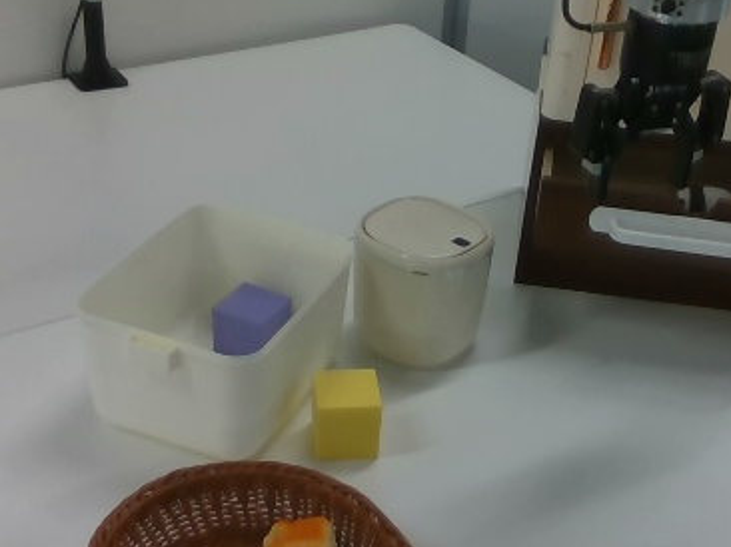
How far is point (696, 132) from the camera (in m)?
1.078
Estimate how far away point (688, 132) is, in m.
1.067
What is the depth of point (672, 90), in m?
1.041
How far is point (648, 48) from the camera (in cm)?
99.5
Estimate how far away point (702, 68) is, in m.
1.010
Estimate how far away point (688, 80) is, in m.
1.007
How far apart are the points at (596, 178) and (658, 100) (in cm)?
8.6
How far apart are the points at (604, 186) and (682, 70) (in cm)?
12.4
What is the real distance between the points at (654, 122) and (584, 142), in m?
0.064
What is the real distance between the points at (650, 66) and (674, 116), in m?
0.071
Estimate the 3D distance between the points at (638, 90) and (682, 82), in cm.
3.8
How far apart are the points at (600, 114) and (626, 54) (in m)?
0.054
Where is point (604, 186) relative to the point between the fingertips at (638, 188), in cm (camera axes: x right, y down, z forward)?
-3.5, 0.2, -3.3
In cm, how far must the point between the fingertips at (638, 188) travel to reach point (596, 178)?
5.6
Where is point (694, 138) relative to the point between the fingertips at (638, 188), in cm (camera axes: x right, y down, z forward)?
4.6, -4.2, -2.2
